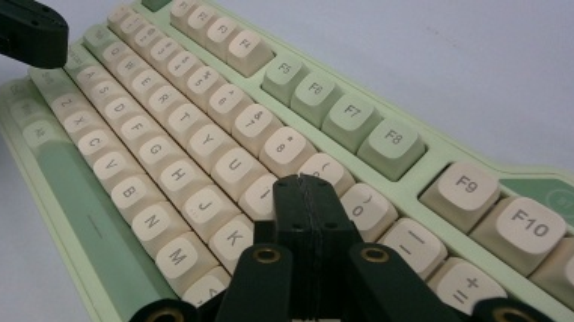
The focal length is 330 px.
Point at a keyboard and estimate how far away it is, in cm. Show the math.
Location: (187, 110)
Opposite edges: (21, 171), (567, 173)
Size in the image = sqrt((567 - 21)^2 + (173 - 171)^2) = 546 px
Real size: about 22.5 cm
Distance from the camera = focal length * real size / size in the image = 330 * 22.5 / 546 = 13.6 cm
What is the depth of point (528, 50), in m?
0.173
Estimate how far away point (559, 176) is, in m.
0.104
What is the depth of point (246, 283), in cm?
6.2
